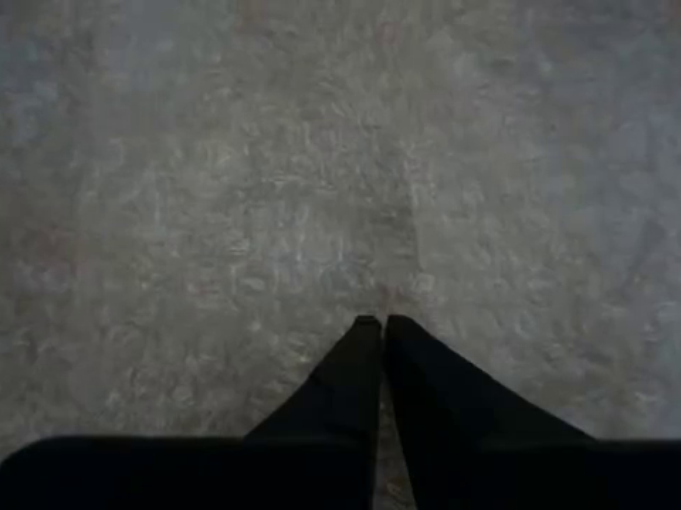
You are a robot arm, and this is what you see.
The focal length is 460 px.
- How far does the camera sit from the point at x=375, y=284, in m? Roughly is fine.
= 0.12
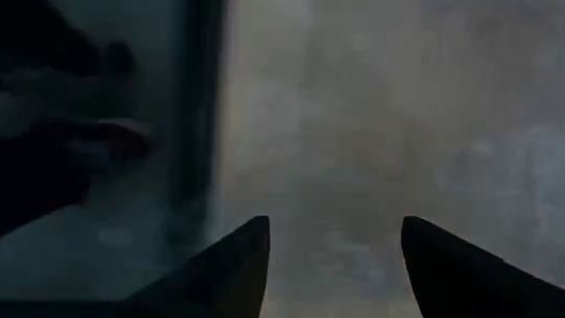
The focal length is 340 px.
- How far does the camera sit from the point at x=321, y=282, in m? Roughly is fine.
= 0.12
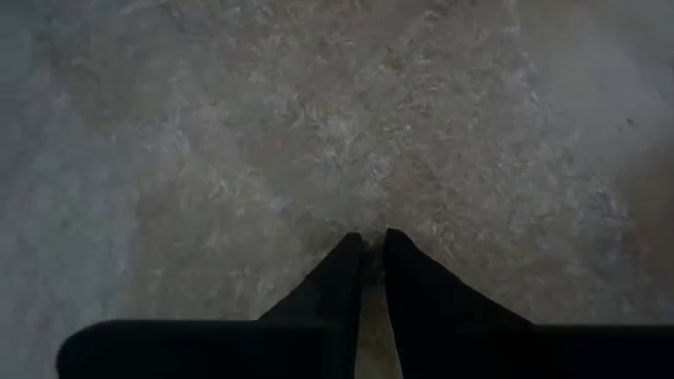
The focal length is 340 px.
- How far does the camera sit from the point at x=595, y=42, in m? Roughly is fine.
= 0.11
